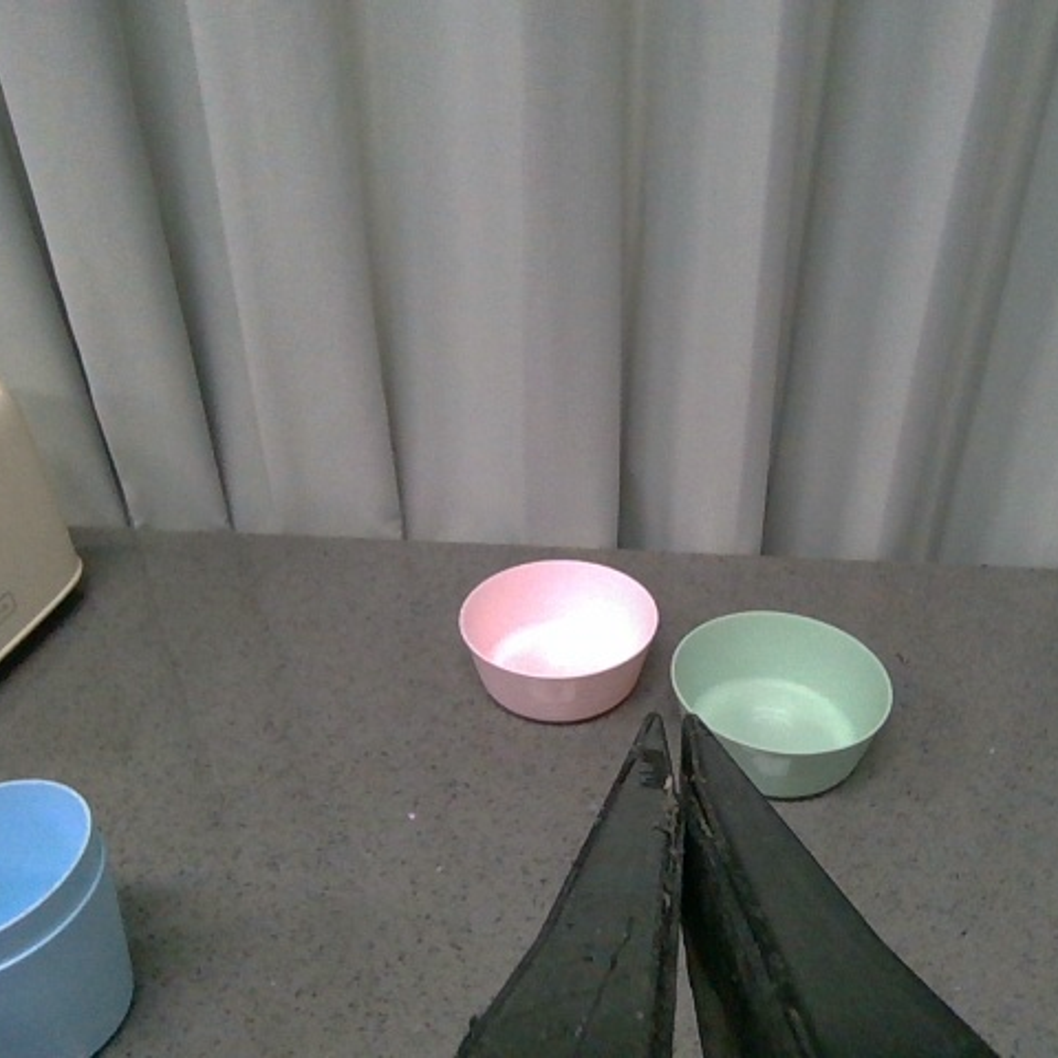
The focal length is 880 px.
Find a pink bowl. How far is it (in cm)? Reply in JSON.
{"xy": [558, 629], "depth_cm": 59.1}
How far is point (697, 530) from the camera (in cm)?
69.5
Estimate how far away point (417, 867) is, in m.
0.429
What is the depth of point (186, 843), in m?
0.442
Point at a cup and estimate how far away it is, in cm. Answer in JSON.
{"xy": [25, 860], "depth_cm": 35.3}
